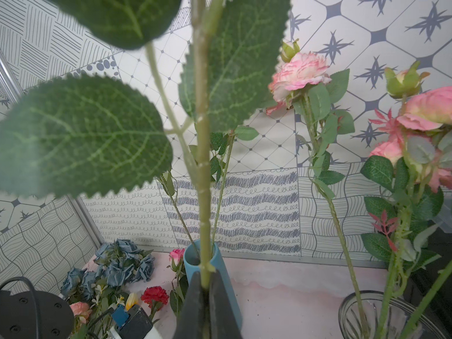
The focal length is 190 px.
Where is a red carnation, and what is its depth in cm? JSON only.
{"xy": [155, 296], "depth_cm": 50.8}
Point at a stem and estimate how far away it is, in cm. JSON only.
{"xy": [411, 324], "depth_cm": 22.4}
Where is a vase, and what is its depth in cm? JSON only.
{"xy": [428, 336], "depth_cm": 21.4}
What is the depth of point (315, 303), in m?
0.454
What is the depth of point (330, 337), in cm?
39.3
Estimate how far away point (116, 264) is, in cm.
62.2
